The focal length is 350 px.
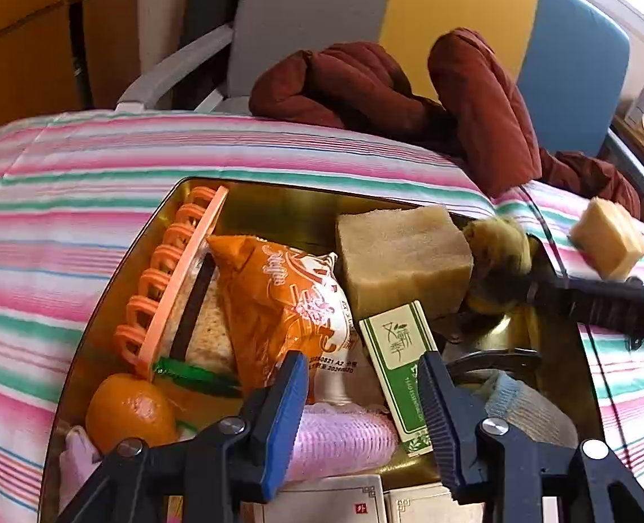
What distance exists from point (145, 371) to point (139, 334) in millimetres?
18

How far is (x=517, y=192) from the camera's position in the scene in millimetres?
361

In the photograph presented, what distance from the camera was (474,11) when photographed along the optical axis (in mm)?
628

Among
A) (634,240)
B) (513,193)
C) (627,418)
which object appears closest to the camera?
(627,418)

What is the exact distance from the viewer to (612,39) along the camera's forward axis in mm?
575

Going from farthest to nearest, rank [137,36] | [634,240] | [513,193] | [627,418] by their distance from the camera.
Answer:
[137,36], [513,193], [634,240], [627,418]

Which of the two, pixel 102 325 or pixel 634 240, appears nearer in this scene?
pixel 102 325

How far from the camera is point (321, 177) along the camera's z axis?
0.33 m

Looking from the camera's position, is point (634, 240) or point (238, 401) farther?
point (634, 240)

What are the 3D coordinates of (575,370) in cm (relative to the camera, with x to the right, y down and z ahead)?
(15.3, 6.7, 16.3)

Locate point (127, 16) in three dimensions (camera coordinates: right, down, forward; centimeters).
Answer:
(-69.7, -83.1, 83.2)

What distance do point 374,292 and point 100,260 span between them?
0.21 m

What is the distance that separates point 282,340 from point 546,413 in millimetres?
137

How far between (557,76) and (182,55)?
0.93 m

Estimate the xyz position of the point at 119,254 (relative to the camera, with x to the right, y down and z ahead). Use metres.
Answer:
(-0.164, -0.006, 0.246)

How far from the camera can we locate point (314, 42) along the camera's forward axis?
0.74m

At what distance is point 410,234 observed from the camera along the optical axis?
20.4cm

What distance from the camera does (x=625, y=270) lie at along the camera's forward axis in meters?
0.28

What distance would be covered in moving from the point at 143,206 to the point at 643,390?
0.49 m

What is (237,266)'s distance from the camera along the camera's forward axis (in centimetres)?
18.0

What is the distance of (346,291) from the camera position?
0.19 m

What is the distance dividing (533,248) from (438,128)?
0.770 ft

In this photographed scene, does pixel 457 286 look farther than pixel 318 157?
No
